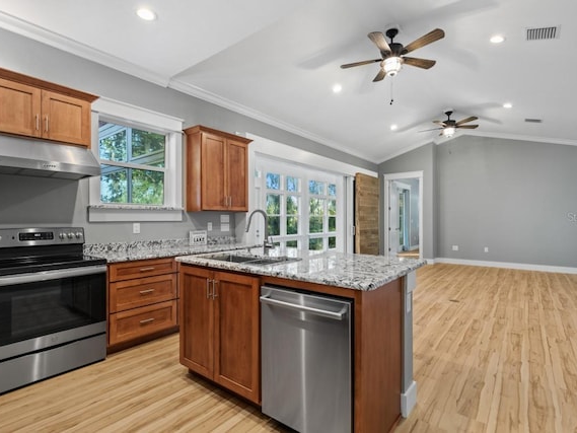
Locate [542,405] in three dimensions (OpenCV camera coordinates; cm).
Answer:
(161, 120, 198)

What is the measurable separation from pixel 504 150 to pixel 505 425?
281 inches

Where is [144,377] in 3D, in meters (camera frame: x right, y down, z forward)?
(-1.07, 1.21, 2.38)

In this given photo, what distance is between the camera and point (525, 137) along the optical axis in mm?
6934

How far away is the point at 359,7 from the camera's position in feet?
9.74

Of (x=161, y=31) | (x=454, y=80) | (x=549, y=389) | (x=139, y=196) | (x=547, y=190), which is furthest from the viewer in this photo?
(x=547, y=190)

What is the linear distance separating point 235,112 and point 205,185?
1353mm

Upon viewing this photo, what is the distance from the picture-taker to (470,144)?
7.65 m

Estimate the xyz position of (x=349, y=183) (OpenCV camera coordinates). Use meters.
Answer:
(1.40, -0.77, 7.26)

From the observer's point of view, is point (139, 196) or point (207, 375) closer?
point (207, 375)

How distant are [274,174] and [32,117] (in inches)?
133

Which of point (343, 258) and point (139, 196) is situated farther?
point (139, 196)

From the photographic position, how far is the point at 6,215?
257 cm

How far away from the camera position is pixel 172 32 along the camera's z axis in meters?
2.77

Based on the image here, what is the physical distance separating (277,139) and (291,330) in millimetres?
4018

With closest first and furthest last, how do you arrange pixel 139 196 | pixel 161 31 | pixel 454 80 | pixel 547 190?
pixel 161 31, pixel 139 196, pixel 454 80, pixel 547 190

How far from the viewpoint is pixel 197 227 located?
3.98 m

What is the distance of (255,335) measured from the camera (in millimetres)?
1861

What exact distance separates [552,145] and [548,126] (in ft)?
3.61

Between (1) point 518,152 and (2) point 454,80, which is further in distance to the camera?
(1) point 518,152

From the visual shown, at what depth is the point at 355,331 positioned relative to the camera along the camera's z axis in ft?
4.80

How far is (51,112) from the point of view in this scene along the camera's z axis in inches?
101

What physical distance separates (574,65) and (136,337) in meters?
5.55
